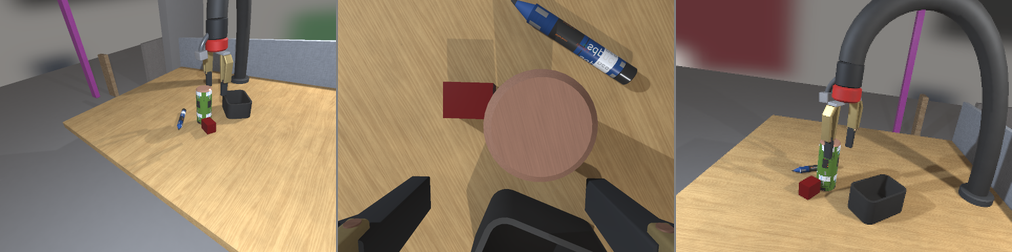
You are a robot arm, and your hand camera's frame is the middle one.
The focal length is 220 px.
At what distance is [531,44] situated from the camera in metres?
0.221

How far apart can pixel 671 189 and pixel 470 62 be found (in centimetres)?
25.6

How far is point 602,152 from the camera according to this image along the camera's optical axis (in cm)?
23.2

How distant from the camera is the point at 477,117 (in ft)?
0.640

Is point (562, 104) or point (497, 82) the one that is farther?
point (497, 82)

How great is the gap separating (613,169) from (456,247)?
0.647 feet

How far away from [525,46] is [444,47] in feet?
0.274

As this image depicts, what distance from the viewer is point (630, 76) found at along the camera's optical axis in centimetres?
20.5

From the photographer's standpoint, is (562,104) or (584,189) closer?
(562,104)

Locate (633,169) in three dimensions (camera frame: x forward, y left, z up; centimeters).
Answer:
(23.3, -13.7, -4.7)

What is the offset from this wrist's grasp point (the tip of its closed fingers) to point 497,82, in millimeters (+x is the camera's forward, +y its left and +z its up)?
(113, 10, 80)

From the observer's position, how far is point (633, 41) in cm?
21.8

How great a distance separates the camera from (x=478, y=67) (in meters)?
0.226

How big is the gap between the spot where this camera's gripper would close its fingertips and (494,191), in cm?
13.4

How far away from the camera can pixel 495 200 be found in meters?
0.220

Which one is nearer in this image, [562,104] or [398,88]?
[562,104]

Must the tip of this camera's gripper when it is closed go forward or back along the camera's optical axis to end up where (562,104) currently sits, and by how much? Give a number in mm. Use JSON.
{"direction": "back", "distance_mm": 18}

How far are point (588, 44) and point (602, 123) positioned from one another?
0.270 ft

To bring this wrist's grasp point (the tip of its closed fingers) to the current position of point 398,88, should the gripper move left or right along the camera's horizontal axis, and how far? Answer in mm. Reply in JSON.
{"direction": "left", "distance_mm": 115}

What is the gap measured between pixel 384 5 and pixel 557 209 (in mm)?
281

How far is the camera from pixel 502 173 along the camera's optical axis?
0.782ft

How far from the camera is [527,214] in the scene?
0.654 ft

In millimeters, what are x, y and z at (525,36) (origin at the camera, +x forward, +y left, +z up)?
(221, -20, 92)

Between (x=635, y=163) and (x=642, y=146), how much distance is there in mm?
20

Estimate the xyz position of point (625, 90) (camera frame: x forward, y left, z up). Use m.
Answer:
(0.224, -0.124, 0.037)
